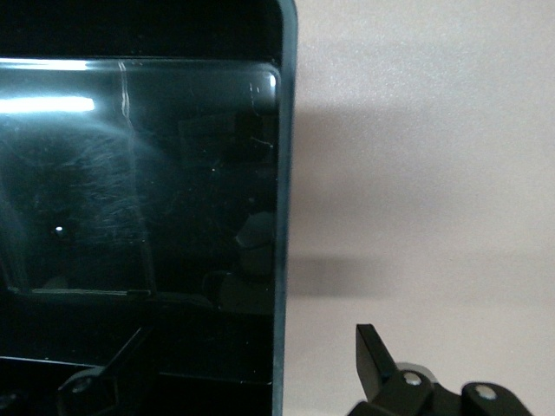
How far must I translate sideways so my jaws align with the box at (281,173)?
About 1.1 cm to the right.
